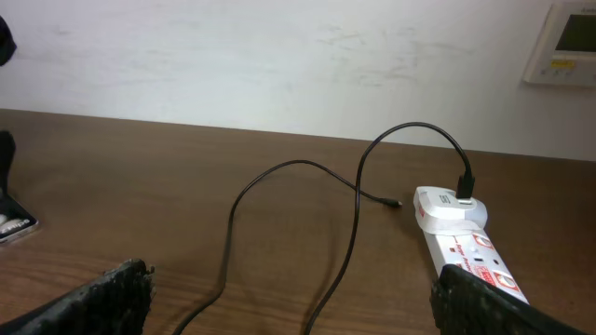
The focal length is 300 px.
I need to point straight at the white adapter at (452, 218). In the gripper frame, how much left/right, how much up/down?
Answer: 17.0 cm right, then 11.7 cm down
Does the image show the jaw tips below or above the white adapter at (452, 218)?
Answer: below
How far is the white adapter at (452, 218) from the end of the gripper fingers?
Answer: 29.2 cm
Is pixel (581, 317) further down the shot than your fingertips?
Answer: yes
